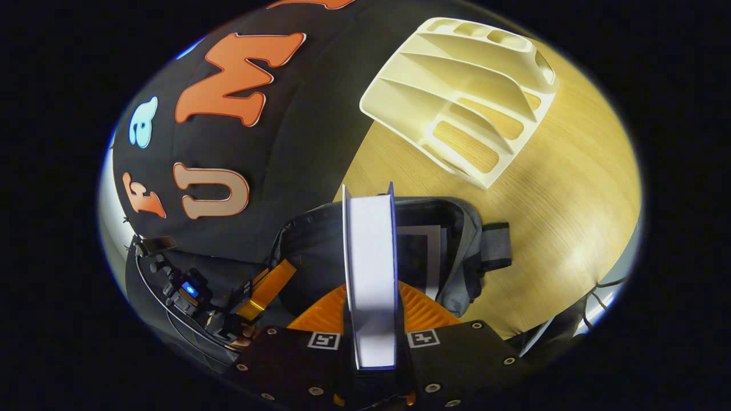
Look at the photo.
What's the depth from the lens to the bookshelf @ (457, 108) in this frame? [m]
0.300 meters
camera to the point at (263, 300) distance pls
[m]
0.218 meters
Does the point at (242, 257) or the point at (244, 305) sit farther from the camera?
the point at (242, 257)
